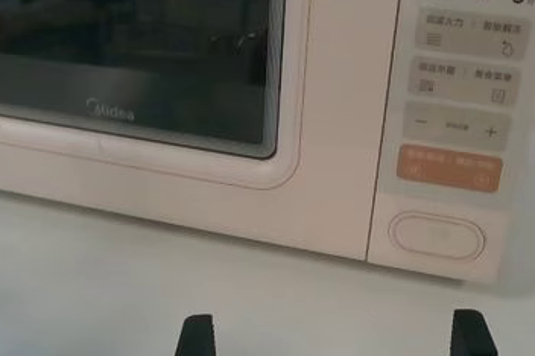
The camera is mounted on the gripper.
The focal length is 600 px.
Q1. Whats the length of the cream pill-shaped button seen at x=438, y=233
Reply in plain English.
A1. Around 5.9 cm long.

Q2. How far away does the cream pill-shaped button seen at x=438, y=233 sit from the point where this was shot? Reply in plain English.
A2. It's roughly 36.8 cm from the lens.

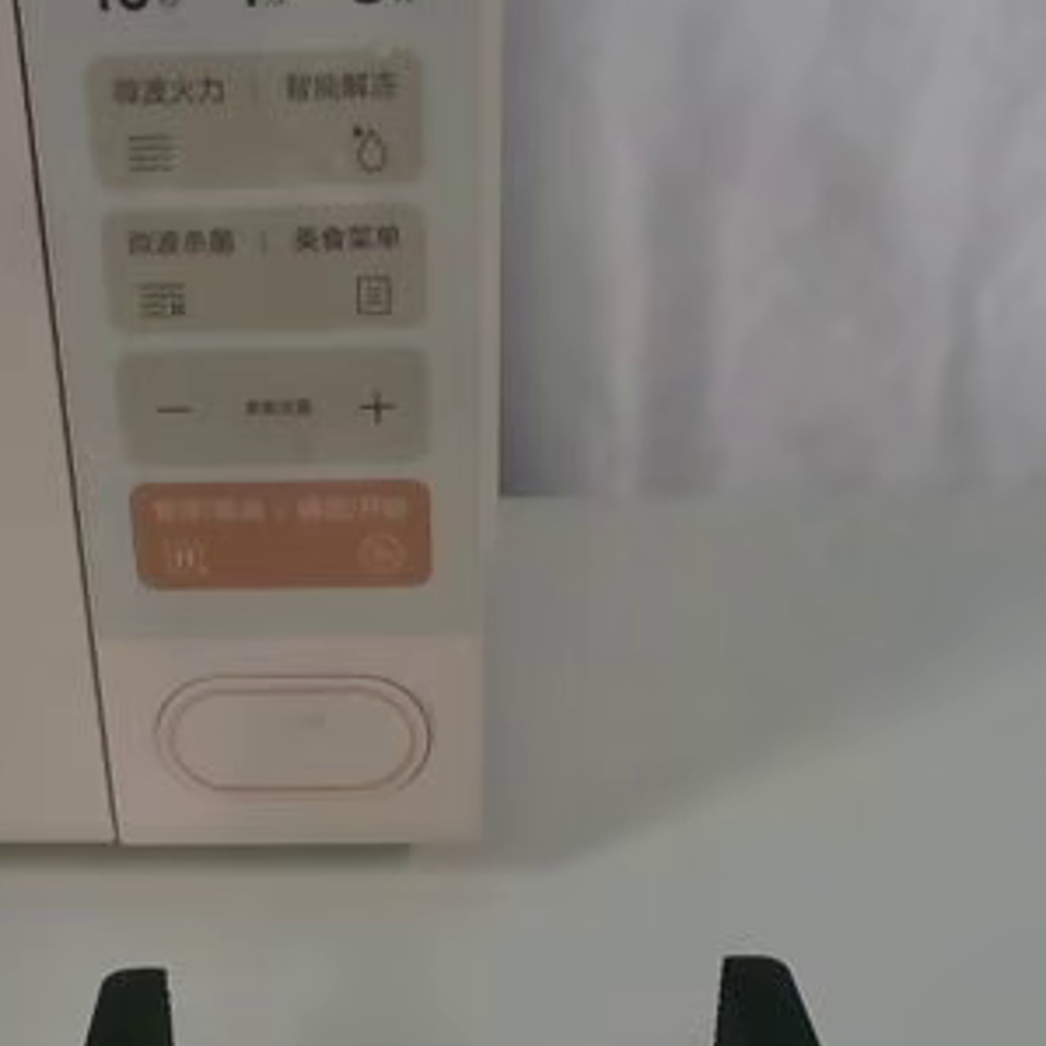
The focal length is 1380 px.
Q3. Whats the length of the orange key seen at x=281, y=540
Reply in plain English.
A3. Around 5.9 cm long.

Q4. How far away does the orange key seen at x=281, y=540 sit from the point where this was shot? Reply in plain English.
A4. It's roughly 27.5 cm from the lens.

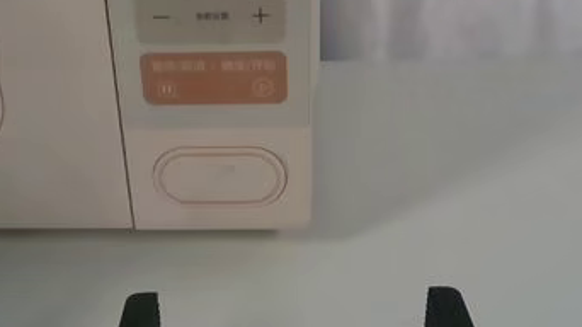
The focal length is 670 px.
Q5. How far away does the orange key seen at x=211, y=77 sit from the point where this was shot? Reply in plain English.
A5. It's roughly 27.4 cm from the lens.

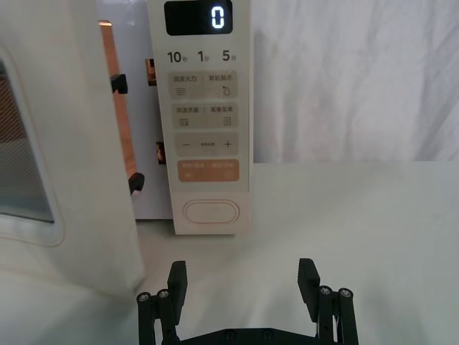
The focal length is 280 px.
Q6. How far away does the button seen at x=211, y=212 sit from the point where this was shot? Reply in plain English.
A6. It's roughly 29.3 cm from the lens.

